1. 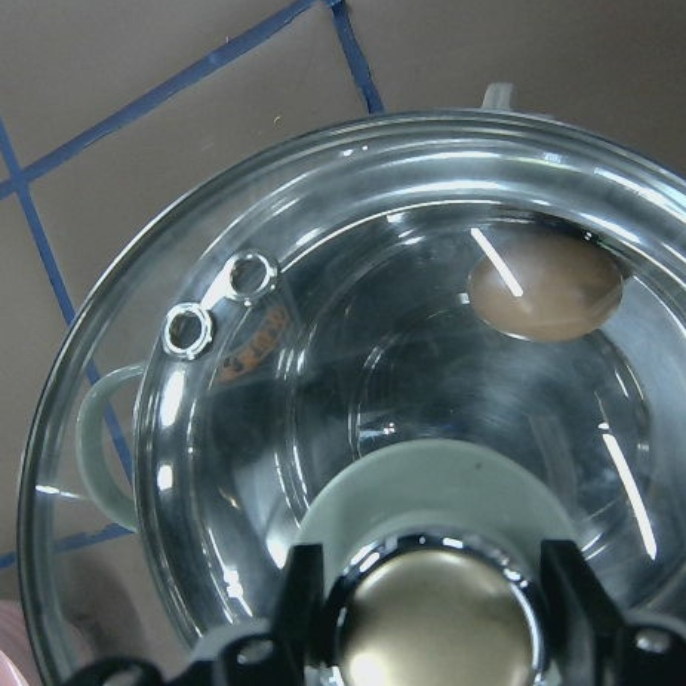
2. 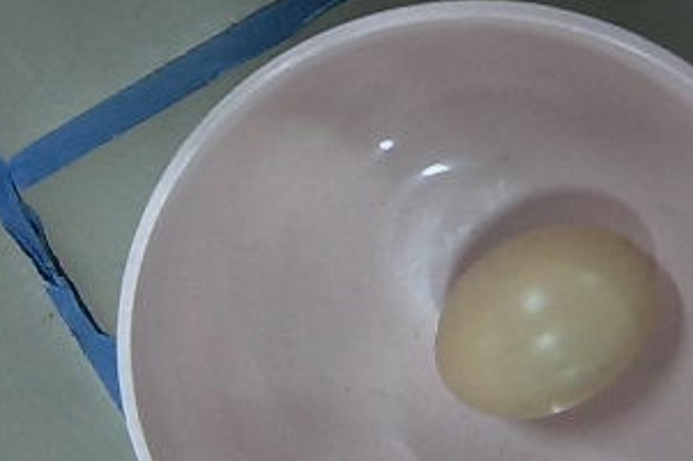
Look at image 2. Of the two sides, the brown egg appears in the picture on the right.
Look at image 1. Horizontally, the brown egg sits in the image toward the right.
